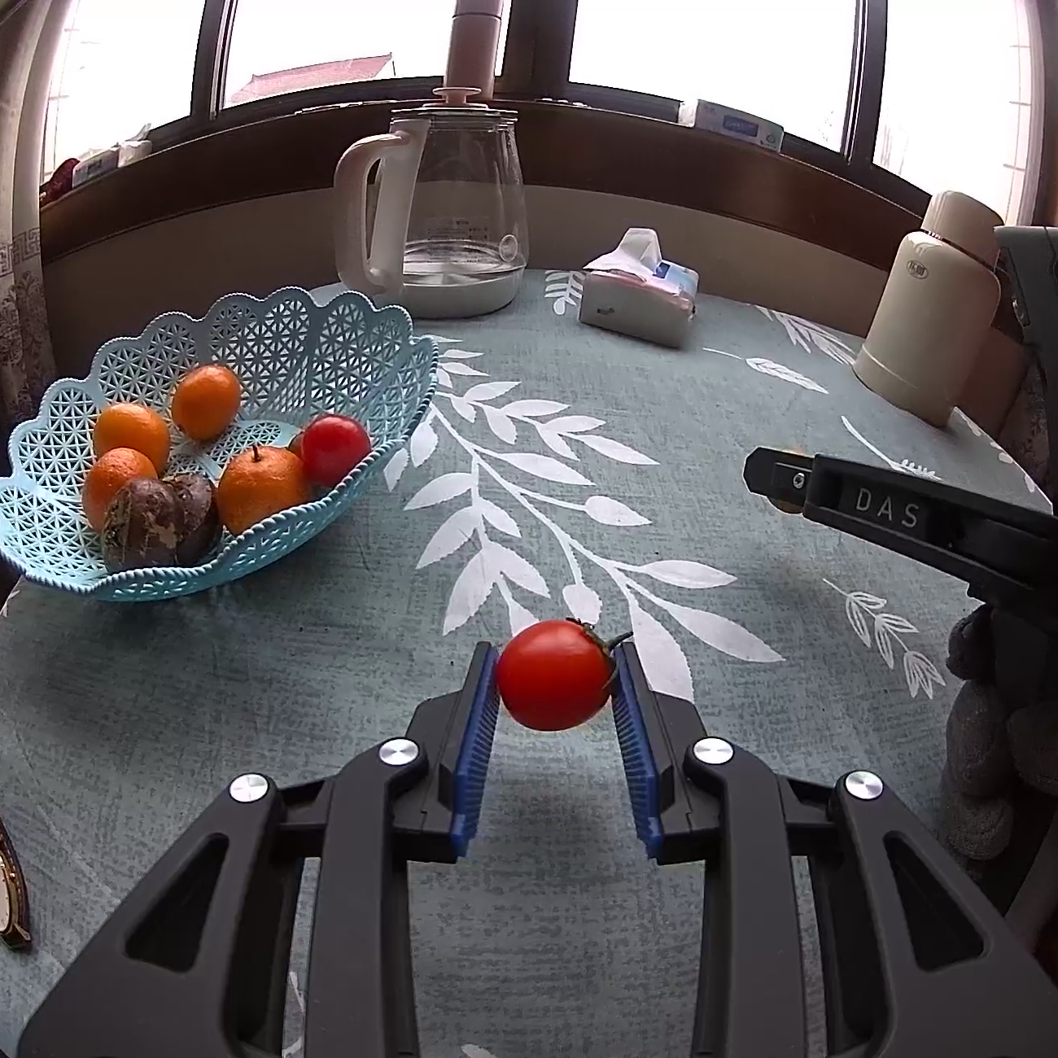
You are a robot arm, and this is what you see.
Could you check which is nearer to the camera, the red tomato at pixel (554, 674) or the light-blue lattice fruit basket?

the red tomato

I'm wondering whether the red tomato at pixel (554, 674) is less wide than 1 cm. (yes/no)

no

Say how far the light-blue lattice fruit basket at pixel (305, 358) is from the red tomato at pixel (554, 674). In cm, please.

approx. 23.7 cm

